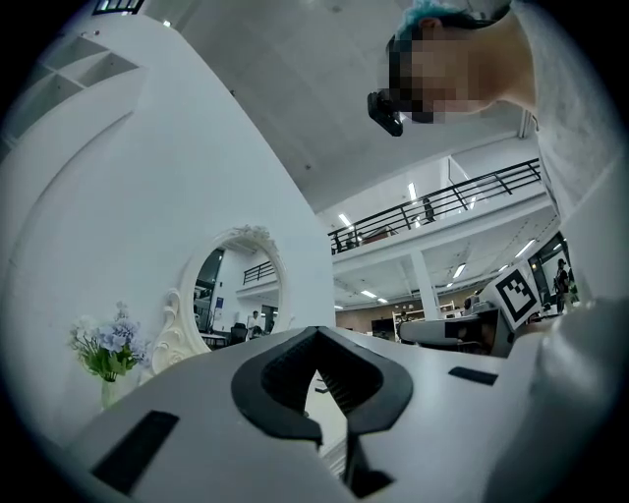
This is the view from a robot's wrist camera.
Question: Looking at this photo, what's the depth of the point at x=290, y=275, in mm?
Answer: 907 millimetres

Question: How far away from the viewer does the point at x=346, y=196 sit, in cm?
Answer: 491.1 centimetres

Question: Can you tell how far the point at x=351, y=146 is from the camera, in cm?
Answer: 361.4 centimetres

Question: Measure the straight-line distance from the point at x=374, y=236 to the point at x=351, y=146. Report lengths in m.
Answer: 2.649 metres

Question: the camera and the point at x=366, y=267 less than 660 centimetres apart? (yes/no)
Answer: yes

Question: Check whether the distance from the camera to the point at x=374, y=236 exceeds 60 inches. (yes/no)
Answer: yes

